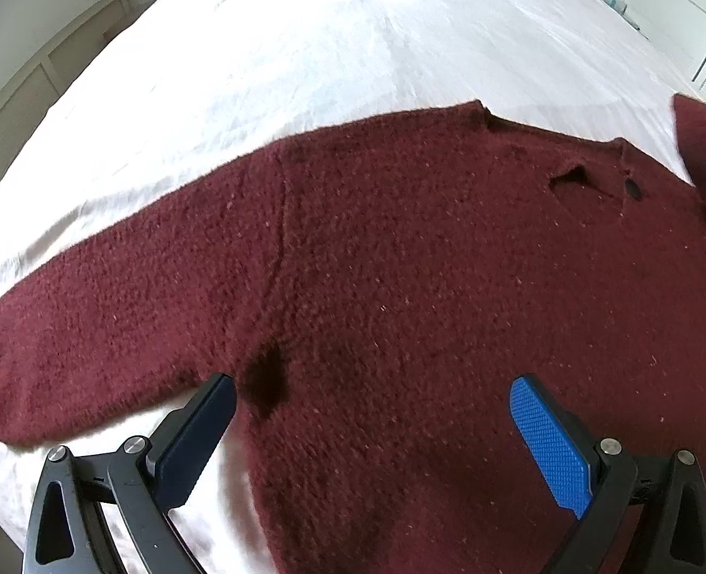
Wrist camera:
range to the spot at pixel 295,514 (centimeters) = 12.8
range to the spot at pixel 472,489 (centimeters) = 13.3
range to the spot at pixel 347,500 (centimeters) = 13.3
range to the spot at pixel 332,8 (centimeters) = 33.8
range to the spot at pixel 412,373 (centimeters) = 15.8
